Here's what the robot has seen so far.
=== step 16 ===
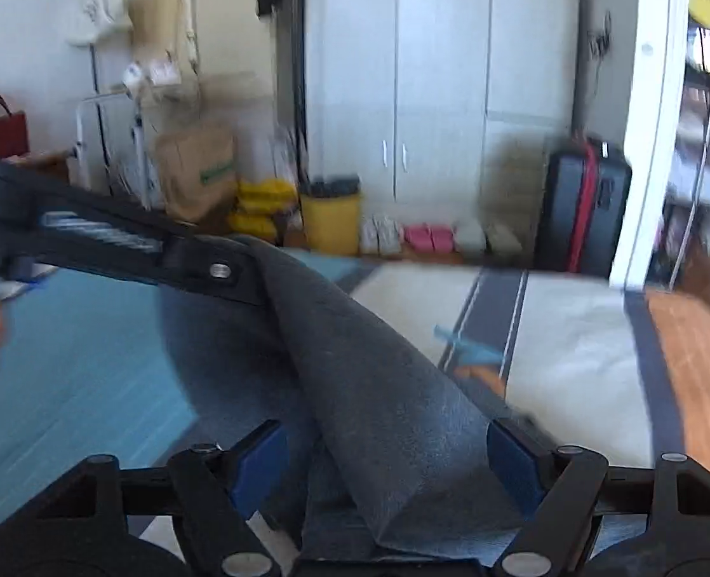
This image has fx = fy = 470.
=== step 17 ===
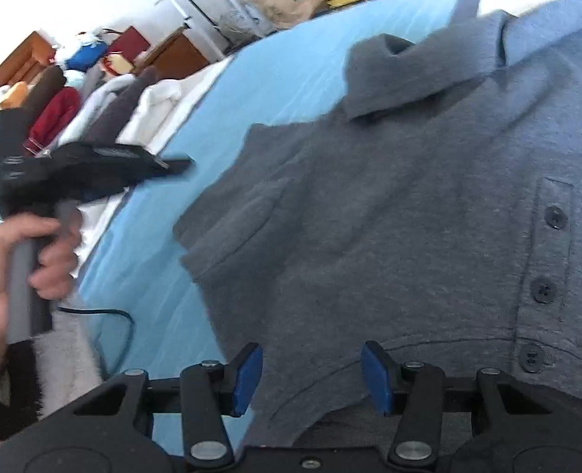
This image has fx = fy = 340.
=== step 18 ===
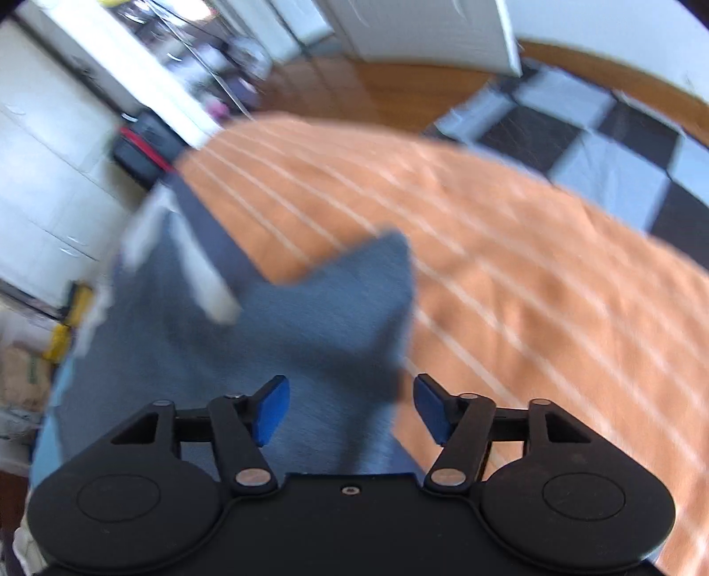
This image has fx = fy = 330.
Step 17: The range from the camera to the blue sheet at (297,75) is 0.435 metres.
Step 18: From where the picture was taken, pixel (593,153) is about 0.581 metres away.
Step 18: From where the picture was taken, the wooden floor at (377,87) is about 1.102 metres away.
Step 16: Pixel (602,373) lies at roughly 0.387 metres from the camera.
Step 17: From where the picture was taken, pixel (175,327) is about 0.279 metres away.
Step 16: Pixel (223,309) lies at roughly 0.189 metres from the camera.
